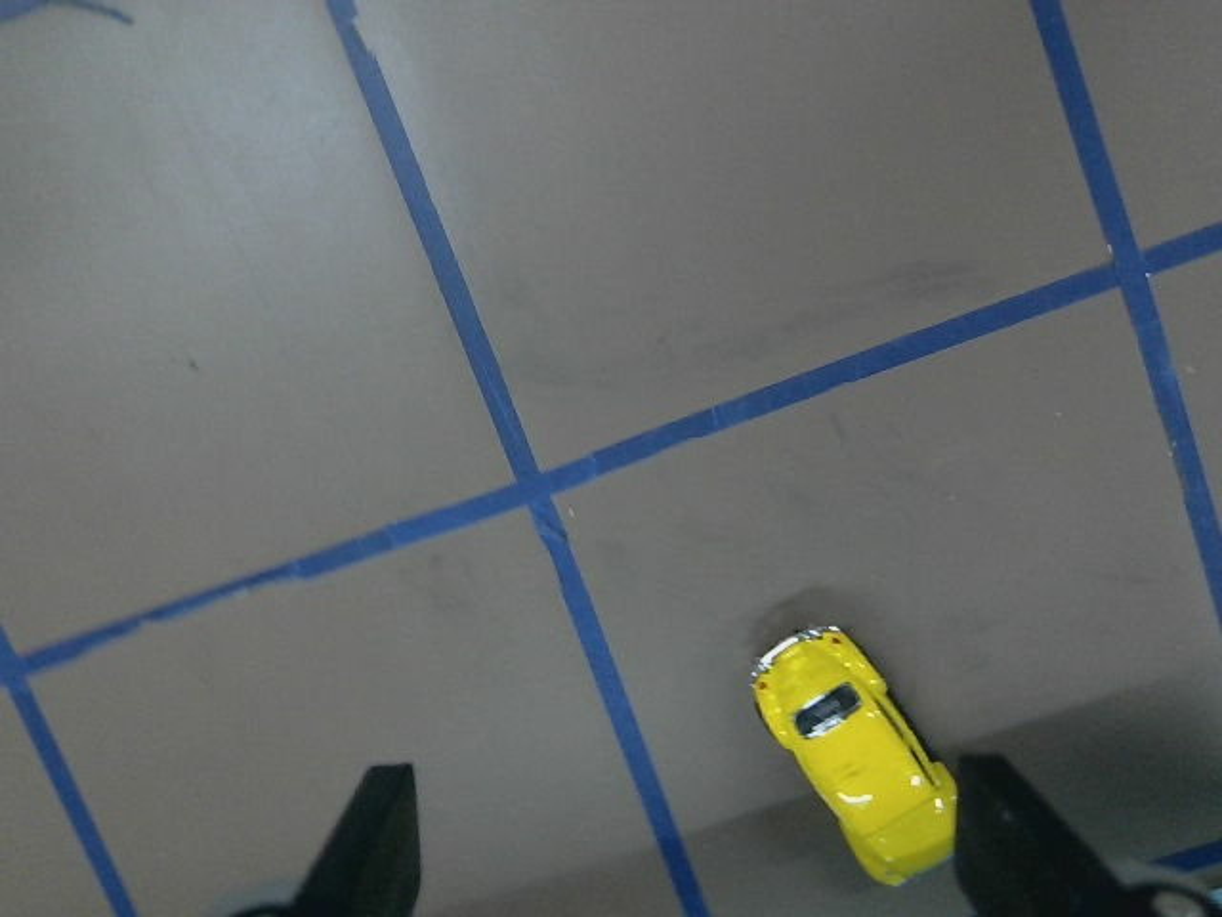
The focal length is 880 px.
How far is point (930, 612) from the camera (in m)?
0.354
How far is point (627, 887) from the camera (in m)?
0.378
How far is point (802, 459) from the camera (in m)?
0.347
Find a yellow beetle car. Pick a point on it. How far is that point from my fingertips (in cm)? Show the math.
Where the fingertips would meet: at (682, 784), depth ≈ 16.0 cm
Yellow beetle car: at (825, 705), depth ≈ 33.0 cm
Forward = object depth − fingertip depth = 33.0 − 16.0 = 17.0 cm
Right of the fingertips ≈ 6.5 cm
Down from the fingertips ≈ 3.5 cm
Total distance = √(forward² + right² + down²) = √(17.0² + 6.5² + 3.5²) = 18.5 cm
